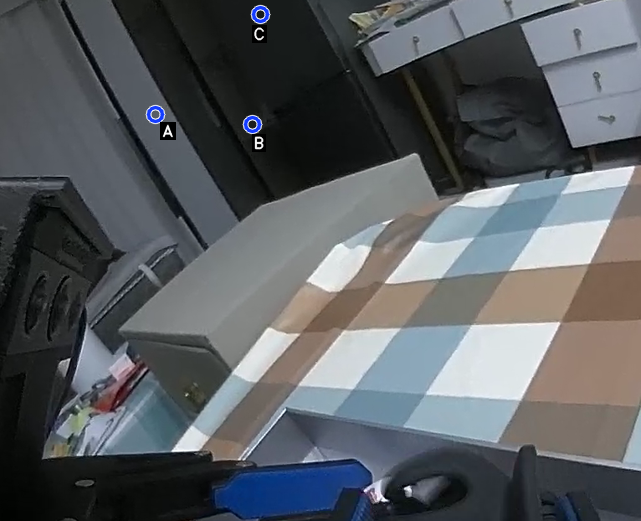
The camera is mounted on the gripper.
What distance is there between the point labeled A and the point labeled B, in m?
0.83

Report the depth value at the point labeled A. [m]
2.94

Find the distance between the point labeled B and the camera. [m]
2.50

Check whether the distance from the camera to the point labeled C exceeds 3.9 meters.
nope

